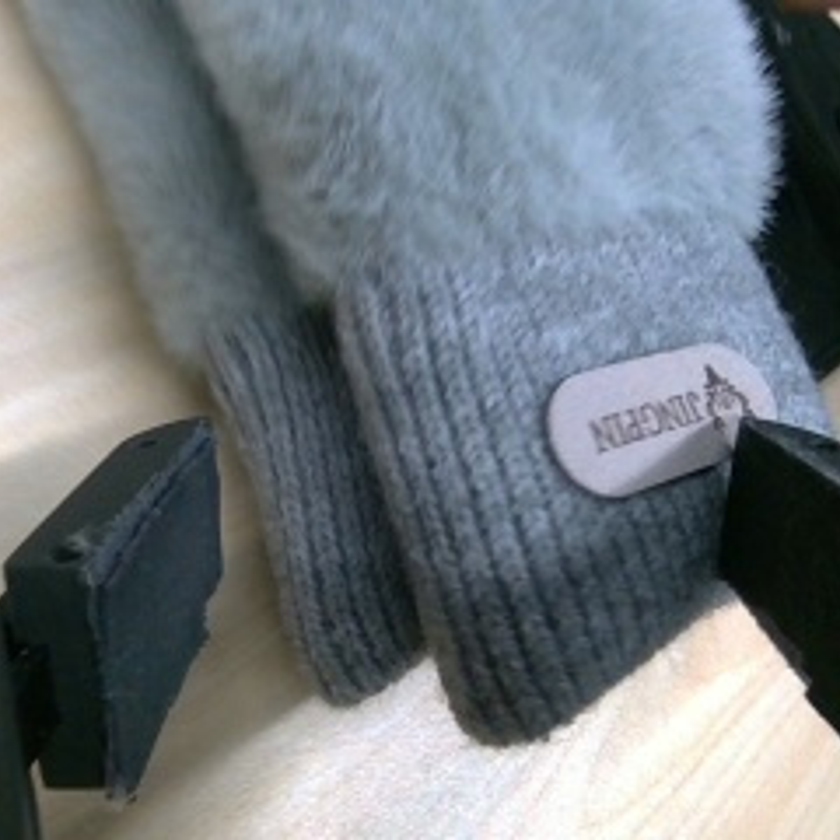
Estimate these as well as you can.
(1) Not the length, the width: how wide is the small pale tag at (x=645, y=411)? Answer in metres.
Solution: 0.019 m
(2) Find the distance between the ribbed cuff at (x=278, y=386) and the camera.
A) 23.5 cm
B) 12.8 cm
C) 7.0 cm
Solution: B
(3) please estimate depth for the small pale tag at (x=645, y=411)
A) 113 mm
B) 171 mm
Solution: A
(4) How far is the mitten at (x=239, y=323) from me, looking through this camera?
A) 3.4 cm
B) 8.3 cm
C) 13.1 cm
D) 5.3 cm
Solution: C
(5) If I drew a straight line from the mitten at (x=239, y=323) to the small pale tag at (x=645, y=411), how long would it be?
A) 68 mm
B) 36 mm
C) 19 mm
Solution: A
